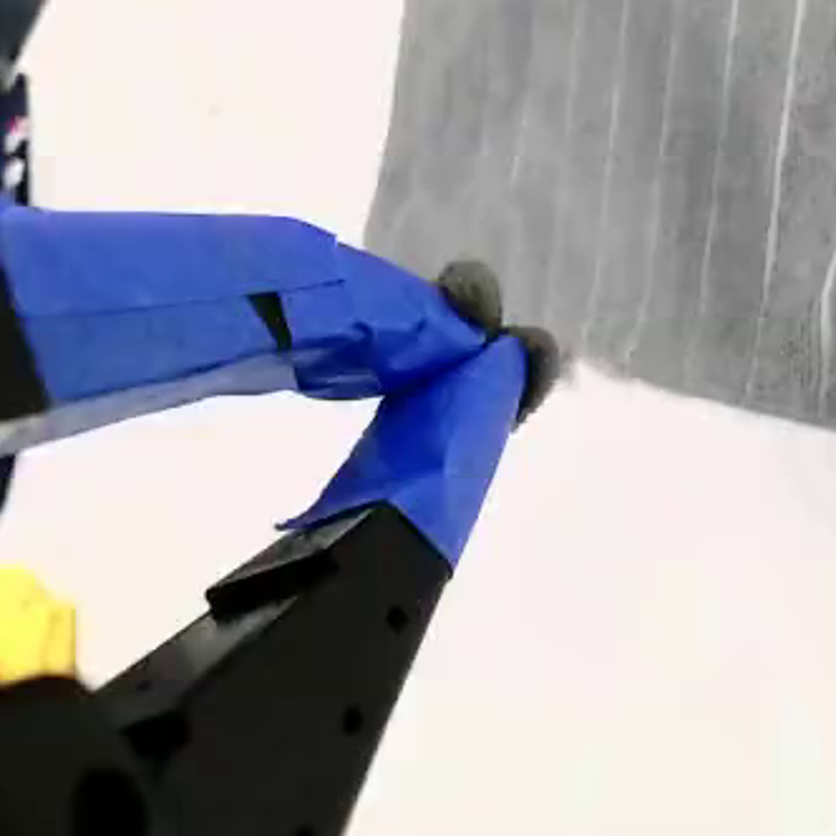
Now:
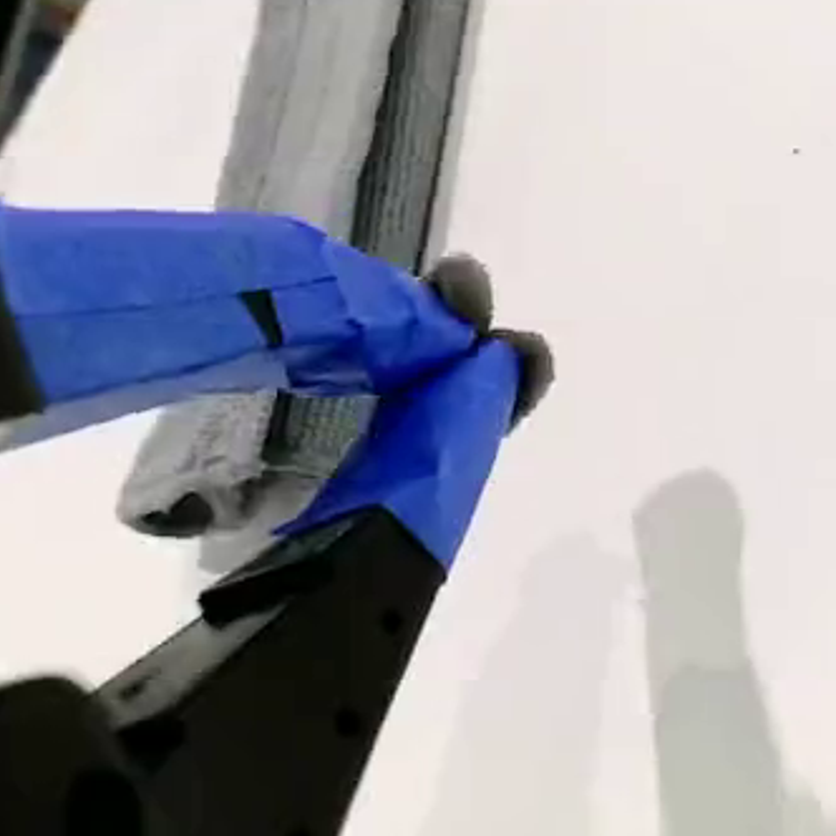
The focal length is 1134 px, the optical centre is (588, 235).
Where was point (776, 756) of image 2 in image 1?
out of view
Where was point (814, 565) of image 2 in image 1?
out of view
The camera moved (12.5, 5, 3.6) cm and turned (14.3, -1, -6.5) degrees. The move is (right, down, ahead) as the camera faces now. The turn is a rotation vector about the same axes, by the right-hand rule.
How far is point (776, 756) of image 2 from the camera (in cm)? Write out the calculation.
In image 1: out of view, so can't triangulate
Estimated depth: about 13.5 cm
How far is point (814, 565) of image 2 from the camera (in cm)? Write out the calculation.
In image 1: out of view, so can't triangulate
Estimated depth: about 14.0 cm
